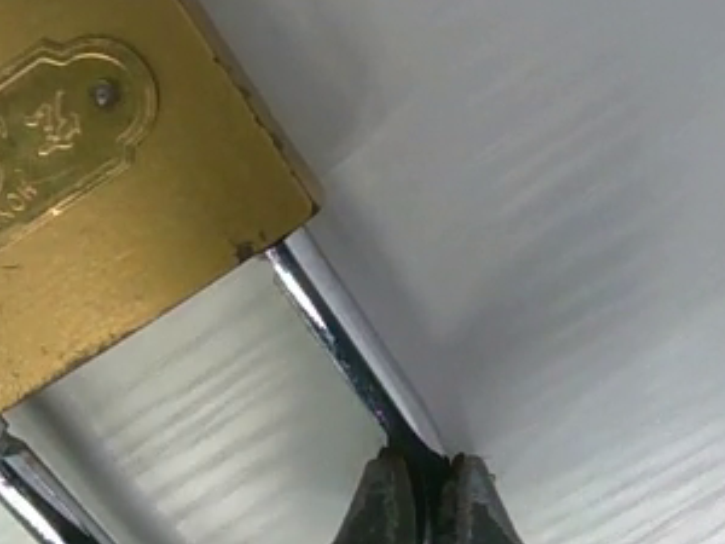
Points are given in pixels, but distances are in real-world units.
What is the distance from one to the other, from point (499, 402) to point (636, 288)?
2.5 centimetres

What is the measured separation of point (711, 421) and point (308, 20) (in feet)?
0.256

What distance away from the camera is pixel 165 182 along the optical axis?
124 millimetres

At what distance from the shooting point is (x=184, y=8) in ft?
0.396

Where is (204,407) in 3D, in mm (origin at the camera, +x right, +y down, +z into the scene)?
(-22, 19, 148)

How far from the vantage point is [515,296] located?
14.1cm

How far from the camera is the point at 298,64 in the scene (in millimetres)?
133

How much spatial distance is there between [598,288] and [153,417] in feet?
0.213

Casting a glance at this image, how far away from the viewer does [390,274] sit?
5.55 inches

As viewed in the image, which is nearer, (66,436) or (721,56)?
(721,56)

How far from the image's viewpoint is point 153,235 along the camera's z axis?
126 millimetres

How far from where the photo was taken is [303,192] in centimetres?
12.5

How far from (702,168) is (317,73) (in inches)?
2.00

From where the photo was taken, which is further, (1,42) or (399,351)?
(399,351)

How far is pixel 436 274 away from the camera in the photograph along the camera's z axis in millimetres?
141

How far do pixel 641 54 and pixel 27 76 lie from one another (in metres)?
0.073

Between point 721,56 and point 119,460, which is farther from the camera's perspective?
point 119,460

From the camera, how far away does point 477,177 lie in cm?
13.6

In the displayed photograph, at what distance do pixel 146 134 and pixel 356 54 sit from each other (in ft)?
0.092

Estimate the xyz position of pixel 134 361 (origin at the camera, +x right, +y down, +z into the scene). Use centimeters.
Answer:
(-3.1, 1.3, 14.7)

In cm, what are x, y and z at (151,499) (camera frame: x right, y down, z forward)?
(-3.1, 3.3, 15.4)
